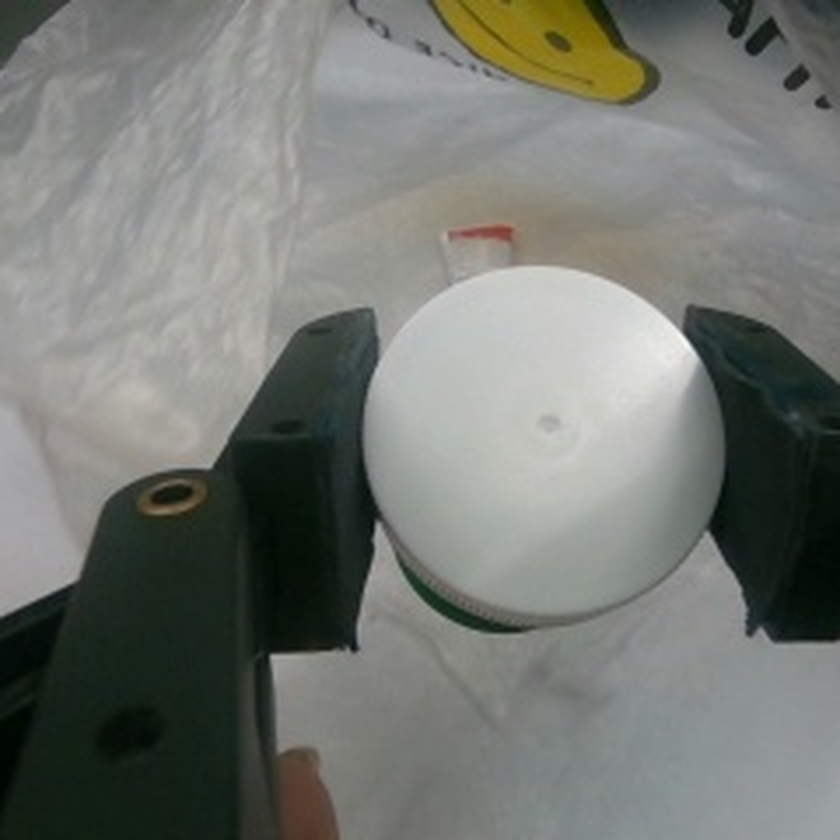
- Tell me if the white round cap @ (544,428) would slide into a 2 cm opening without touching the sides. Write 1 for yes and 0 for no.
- 0
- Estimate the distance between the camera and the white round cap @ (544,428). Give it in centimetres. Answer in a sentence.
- The distance between the lens and the white round cap @ (544,428) is 8.9 cm.
